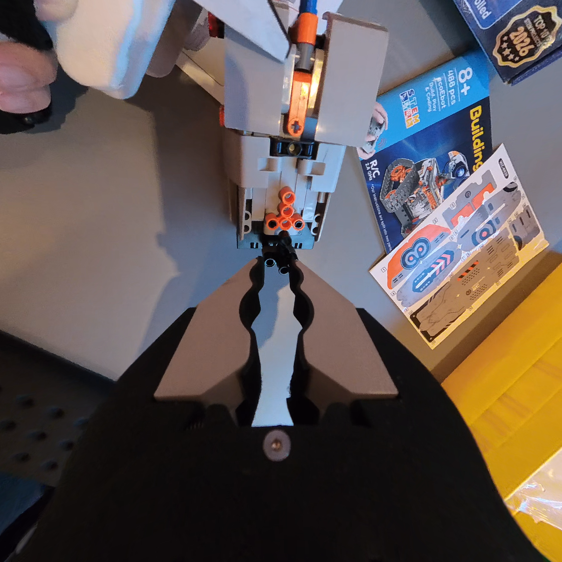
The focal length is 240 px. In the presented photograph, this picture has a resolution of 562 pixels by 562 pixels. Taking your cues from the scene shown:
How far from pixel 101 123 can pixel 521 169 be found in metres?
0.357

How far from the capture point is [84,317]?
0.185 meters

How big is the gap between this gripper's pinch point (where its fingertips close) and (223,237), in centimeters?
6.2

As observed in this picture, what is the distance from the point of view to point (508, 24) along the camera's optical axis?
15.3 centimetres

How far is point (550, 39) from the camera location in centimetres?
15.0

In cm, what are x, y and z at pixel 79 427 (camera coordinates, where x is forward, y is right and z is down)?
(18.7, -16.0, 11.6)

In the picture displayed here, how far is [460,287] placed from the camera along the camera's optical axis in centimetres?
25.0

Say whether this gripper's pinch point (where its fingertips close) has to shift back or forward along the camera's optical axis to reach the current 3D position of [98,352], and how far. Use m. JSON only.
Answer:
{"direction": "forward", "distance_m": 0.041}

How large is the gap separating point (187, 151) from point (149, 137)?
2.5 cm

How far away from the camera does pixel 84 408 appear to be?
185 millimetres

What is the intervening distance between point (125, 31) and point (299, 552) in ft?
0.473

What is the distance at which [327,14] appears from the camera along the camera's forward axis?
90mm

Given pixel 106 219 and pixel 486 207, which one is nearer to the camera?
pixel 106 219

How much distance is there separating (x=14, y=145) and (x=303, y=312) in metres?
0.209

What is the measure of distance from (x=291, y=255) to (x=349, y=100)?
0.078m

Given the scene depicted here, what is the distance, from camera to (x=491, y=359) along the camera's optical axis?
26.0 cm

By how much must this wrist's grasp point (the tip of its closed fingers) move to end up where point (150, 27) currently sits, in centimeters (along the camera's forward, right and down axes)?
(-7.2, -4.3, -7.4)

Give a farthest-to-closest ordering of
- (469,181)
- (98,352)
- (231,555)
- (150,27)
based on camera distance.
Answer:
(469,181) → (98,352) → (150,27) → (231,555)

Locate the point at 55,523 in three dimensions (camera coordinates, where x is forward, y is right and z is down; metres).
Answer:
(0.043, -0.041, 0.044)

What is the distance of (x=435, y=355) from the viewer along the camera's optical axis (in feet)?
0.893

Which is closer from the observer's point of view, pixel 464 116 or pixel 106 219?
pixel 106 219

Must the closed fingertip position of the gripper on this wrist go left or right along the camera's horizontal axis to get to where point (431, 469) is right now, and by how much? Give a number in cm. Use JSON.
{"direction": "right", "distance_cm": 3.1}

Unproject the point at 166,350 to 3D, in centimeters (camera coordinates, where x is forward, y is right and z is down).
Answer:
(7.7, -3.7, 2.3)

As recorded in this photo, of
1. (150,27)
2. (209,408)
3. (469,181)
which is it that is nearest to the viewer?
(209,408)

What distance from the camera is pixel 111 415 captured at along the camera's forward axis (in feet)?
0.194

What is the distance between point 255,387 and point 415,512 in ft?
0.159

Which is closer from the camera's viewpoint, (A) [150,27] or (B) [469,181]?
(A) [150,27]
